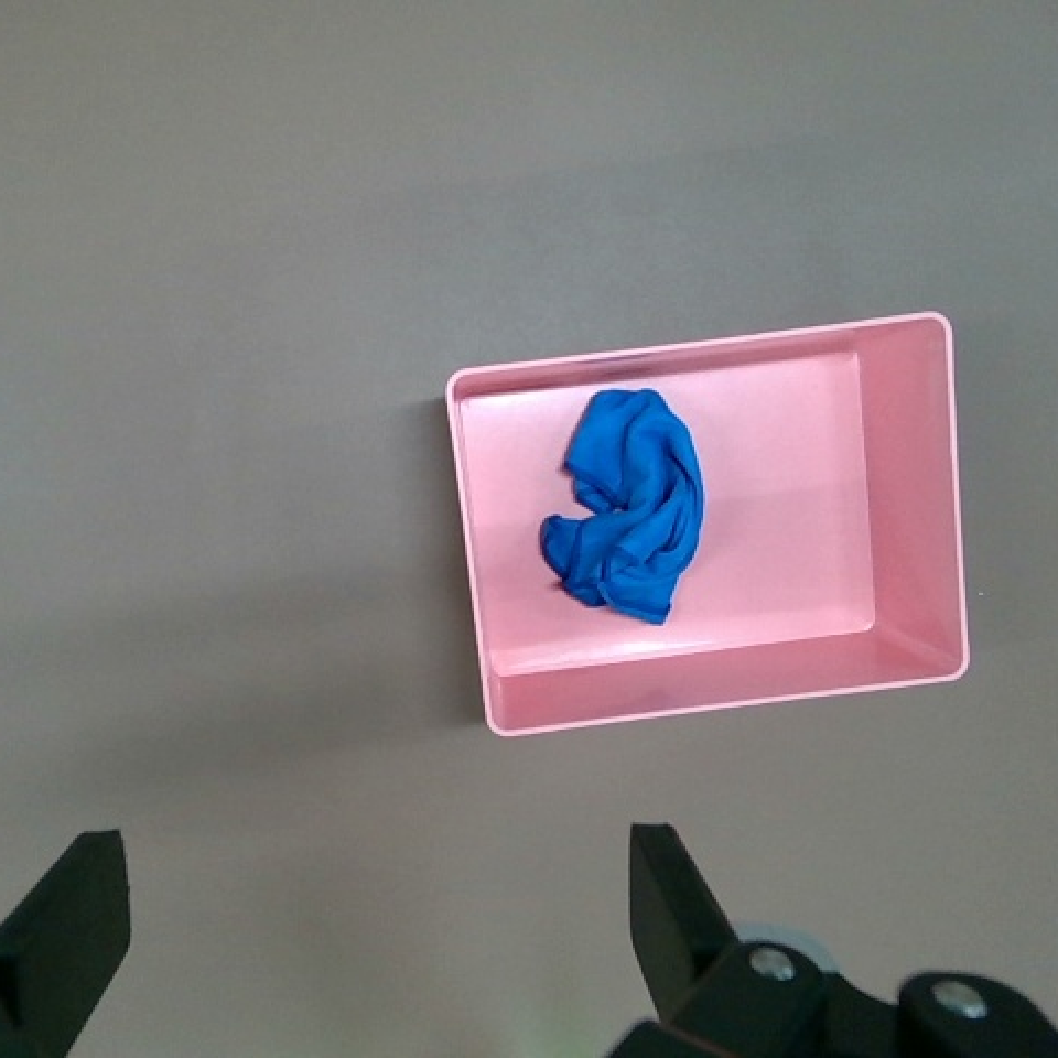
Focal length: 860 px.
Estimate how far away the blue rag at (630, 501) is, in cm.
60.9
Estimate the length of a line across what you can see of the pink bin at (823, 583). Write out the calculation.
True span ~ 33.3 cm
Edge pixels: (468, 554), (958, 495)
Apparent span = sqrt((958 - 468)**2 + (554 - 495)**2) = 494 px
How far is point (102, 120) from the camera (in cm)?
60.2
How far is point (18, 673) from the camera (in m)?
0.65
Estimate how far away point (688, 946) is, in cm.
11.6
